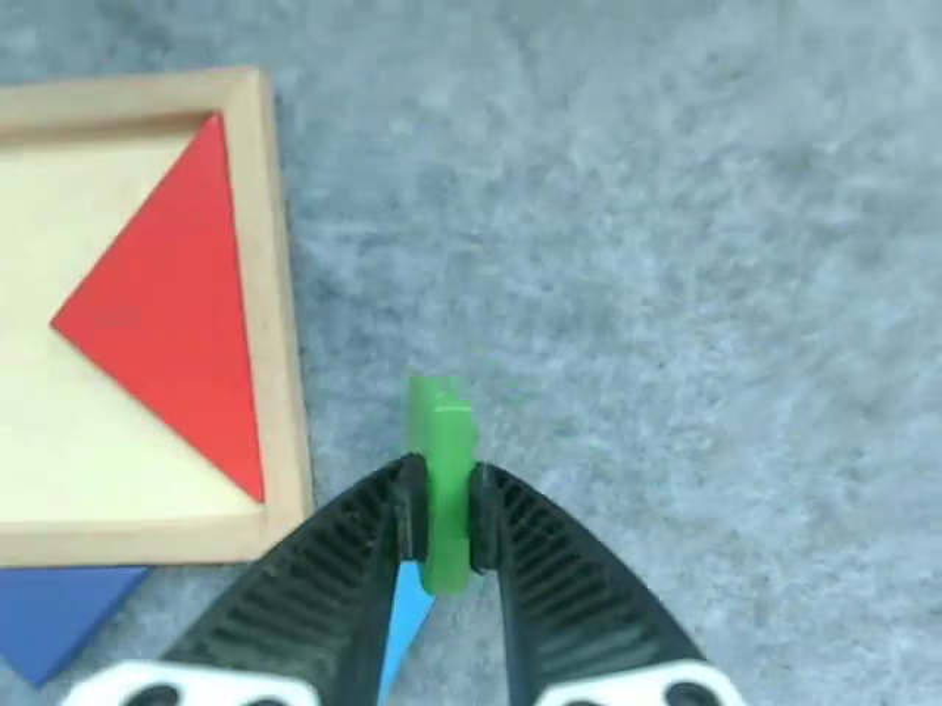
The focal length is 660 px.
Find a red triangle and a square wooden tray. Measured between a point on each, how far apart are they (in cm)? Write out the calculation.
Red triangle: at (155, 315), depth ≈ 16.2 cm
Square wooden tray: at (103, 484), depth ≈ 17.6 cm
Gap in the image plane ≈ 4.9 cm
Depth gap = 17.6 - 16.2 = 1.4 cm
Distance = √(gap in the image plane² + depth gap²) = √(4.9² + 1.4²) = 5.1 cm
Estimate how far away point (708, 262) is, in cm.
15.7
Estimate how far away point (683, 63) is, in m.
0.152
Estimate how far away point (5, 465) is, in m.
0.178
